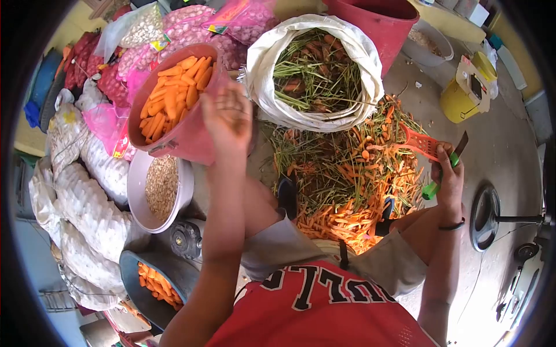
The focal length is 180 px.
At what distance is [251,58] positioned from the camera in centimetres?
54.4

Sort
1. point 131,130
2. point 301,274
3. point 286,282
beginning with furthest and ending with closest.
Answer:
point 131,130 > point 301,274 > point 286,282

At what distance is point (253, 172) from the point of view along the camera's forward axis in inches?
37.42

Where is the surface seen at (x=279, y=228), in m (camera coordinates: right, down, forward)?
(-0.015, 0.125, 0.433)

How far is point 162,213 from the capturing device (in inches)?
37.32

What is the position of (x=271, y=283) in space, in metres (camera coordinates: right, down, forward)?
(-0.022, 0.169, 0.250)

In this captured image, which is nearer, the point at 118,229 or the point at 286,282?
the point at 286,282

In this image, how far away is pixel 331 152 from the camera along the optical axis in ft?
2.261

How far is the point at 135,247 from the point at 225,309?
0.993 m

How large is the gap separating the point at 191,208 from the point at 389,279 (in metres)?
1.050

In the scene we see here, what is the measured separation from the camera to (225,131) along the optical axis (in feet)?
0.997

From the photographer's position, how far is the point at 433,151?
0.832 ft

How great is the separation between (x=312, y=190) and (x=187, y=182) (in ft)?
2.184

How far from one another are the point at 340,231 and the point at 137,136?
0.918 meters

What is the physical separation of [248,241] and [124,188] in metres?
1.151

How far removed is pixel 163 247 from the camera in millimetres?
947

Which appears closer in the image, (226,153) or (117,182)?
(226,153)

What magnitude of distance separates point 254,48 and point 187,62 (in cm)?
28.0

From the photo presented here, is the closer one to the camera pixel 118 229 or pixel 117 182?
pixel 118 229

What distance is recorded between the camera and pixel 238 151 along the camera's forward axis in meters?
0.315

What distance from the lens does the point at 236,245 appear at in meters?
0.313

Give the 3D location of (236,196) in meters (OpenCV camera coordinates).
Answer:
(-0.091, 0.034, 0.324)

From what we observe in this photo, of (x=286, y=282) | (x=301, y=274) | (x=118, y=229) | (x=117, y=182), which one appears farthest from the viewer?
(x=117, y=182)
